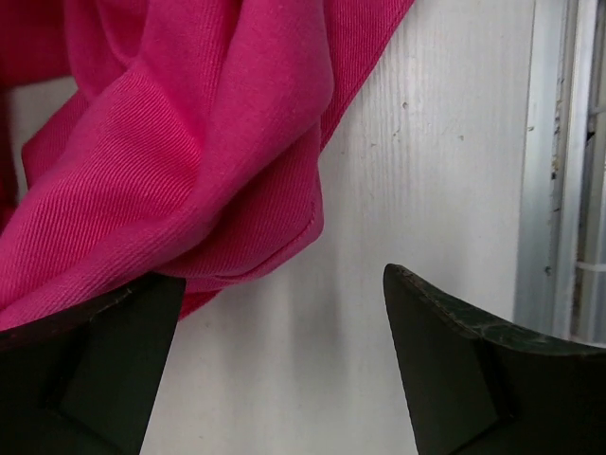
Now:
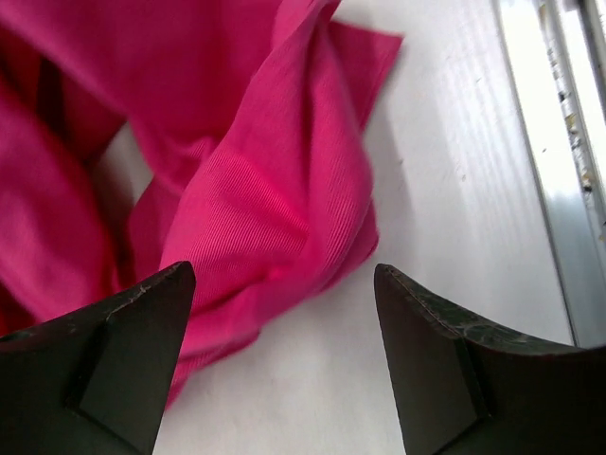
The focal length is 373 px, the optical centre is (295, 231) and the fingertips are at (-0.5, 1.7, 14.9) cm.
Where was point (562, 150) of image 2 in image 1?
[547, 132]
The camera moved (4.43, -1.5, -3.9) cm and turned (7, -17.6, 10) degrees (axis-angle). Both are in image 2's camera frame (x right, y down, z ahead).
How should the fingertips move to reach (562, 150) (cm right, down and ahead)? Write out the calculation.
Same point in image 1: (547, 132)
Lens distortion: small
Without the rotation = (547, 132) rotated by (-7, 17.6, -10) degrees = (722, 92)
Parallax in x = 722 − 562 = 160 px
Pixels from centre = 722 − 295 = 427 px
Depth = (focal length × move right − pixels from centre × move ahead) / parallax = (373 × 4.43 − 427 × (-3.9)) / 160 = (1652.39 − (-1665.3)) / 160 = 3317.69 / 160 = 20.7 cm
Right of the camera ≈ 15.0 cm
Down from the camera ≈ -4.6 cm
Offset = (right, down, depth) − fingertips = (15.0, -4.6, 20.7) − (-0.5, 1.7, 14.9) = (15.5, -6.3, 5.8) cm
If I closed now, would that point be between the fingertips? no
